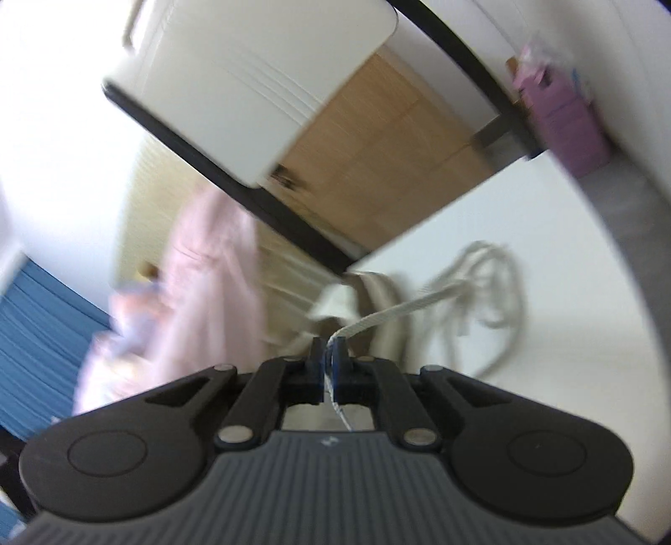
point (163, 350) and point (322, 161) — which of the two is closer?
point (163, 350)

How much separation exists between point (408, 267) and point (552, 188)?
18.3cm

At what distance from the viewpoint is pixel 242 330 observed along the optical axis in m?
0.647

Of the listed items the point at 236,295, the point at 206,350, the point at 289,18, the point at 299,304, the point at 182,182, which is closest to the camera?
the point at 289,18

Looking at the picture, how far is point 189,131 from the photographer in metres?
0.365

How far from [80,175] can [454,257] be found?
1.996 m

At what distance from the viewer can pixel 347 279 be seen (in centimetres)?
34.6

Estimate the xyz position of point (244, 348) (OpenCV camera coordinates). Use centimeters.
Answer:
(-17.3, 16.2, 62.9)

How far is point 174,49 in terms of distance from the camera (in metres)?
0.277

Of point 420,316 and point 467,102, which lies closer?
point 420,316

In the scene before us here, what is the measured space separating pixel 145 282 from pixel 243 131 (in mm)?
1241

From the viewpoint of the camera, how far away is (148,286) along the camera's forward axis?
1.307m

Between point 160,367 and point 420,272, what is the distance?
1.773ft

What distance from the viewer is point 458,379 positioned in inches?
3.27

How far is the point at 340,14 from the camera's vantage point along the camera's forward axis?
0.222 m

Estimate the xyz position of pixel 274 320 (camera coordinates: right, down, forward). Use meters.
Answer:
(-0.121, 0.115, 0.718)

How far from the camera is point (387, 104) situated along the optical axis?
0.563m

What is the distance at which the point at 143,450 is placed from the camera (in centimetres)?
4.4

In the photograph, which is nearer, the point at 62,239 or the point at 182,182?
the point at 182,182

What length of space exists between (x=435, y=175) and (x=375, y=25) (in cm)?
48.8

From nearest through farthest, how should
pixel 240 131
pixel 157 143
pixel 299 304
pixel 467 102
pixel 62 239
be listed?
pixel 240 131 < pixel 299 304 < pixel 467 102 < pixel 157 143 < pixel 62 239

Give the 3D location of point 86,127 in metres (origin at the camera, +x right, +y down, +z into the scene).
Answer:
(-1.228, -0.733, 1.124)

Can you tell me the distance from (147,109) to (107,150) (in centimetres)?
128.4
